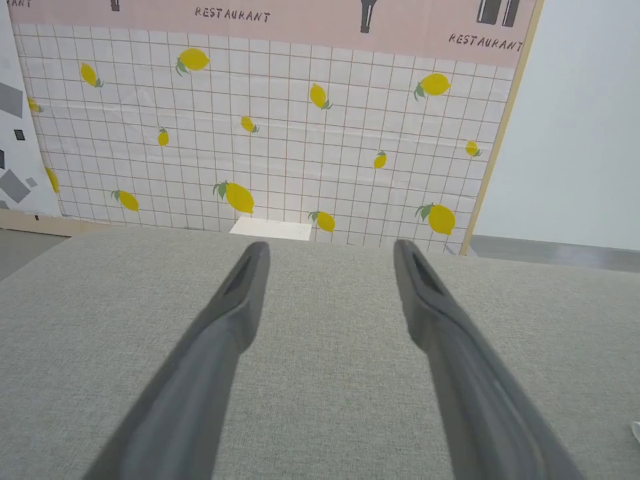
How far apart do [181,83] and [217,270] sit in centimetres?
64.0

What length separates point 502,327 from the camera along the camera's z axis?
0.311 meters

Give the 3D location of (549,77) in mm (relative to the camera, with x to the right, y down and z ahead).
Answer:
(643, -459, 882)

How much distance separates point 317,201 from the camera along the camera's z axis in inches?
36.25

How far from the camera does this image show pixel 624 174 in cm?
100.5

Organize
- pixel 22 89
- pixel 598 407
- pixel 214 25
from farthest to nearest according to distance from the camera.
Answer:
1. pixel 22 89
2. pixel 214 25
3. pixel 598 407

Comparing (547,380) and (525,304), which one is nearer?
(547,380)

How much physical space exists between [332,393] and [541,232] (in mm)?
1170

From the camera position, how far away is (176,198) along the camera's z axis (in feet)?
3.086

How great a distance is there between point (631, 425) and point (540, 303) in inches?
5.62

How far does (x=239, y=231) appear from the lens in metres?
0.892

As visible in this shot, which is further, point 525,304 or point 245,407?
point 525,304

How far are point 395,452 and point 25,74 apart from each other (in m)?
1.140

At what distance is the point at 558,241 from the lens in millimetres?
1134

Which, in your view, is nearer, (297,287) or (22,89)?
(297,287)

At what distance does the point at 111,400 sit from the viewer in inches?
8.72

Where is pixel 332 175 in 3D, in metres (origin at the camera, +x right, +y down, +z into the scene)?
(0.033, -0.179, 0.883)

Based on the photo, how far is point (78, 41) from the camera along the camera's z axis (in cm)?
74.5

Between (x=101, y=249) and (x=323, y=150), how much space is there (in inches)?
23.13

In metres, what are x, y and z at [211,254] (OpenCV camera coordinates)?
(-0.131, 0.017, 0.393)

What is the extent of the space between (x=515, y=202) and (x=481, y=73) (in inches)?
19.59

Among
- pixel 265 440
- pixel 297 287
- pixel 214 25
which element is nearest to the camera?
pixel 265 440

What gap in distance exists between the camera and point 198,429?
2.40 inches
